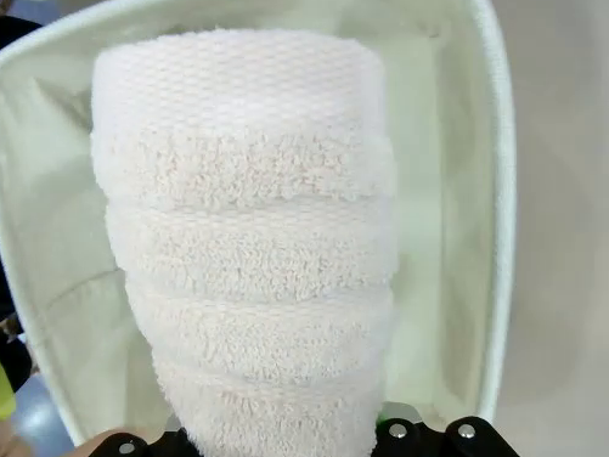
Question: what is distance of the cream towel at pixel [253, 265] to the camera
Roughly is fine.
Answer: about 8 cm

